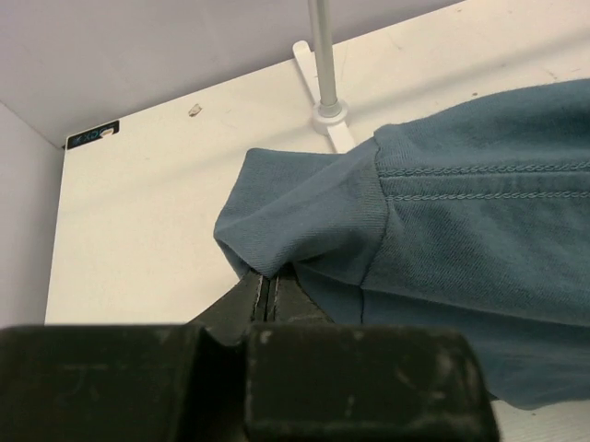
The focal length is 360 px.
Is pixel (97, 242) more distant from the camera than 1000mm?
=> No.
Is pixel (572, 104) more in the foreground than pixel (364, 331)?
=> No.
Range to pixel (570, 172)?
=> 100mm.
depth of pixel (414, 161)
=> 110mm.
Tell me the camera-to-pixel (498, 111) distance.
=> 110mm.
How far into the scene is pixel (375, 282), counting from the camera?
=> 121mm.
